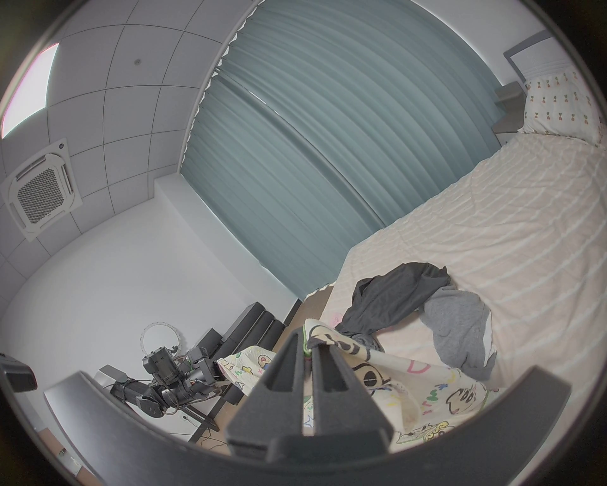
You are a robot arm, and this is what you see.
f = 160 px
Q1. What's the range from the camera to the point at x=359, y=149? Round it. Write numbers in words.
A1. four feet

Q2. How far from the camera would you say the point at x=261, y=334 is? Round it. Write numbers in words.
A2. six feet

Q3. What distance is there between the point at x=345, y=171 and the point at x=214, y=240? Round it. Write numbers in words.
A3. six feet

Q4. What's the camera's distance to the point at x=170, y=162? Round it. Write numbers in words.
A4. six feet

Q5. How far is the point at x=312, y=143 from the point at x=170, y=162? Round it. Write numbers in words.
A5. seven feet

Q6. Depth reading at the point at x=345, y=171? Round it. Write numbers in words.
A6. four feet

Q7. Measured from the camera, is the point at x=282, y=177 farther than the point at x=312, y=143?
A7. yes

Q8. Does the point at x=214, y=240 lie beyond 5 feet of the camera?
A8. yes

